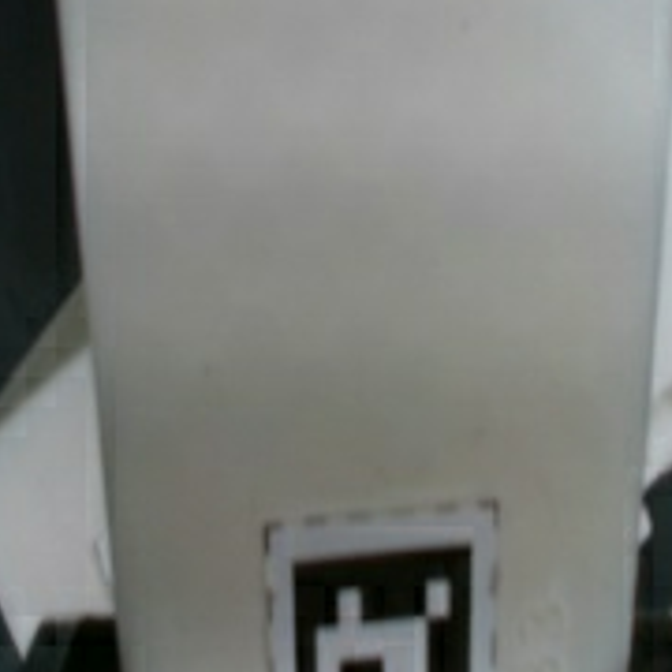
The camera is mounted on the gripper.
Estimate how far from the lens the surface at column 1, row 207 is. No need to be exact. Around 22cm
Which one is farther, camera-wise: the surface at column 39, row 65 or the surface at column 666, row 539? The surface at column 666, row 539
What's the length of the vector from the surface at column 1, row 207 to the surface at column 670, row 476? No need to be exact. Around 28cm
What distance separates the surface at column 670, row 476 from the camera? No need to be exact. Around 25cm
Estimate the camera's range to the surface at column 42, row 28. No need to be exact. Around 21cm
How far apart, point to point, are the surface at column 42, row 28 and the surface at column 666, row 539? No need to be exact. Around 28cm
